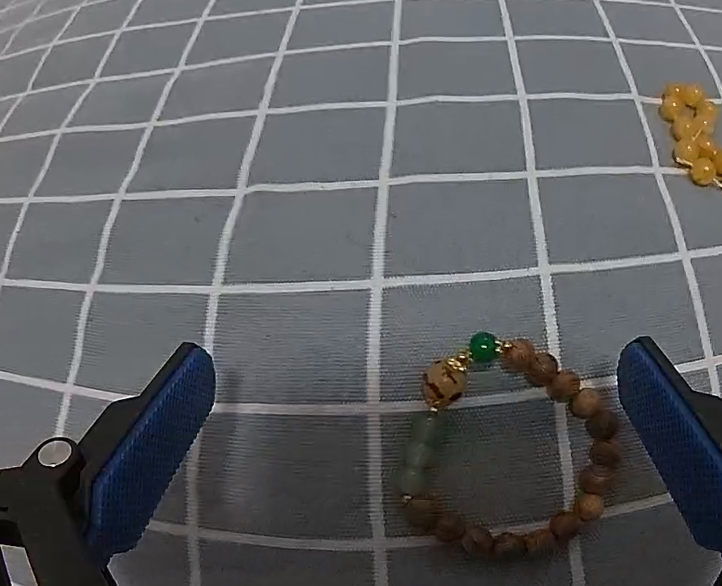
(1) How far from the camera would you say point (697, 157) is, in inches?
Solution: 6.0 inches
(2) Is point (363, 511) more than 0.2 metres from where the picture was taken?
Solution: No
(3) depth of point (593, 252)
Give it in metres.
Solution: 0.145 metres
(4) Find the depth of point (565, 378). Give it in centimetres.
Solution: 12.5 centimetres
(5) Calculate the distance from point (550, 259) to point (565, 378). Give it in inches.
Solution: 1.6 inches
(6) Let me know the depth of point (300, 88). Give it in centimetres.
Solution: 18.8 centimetres
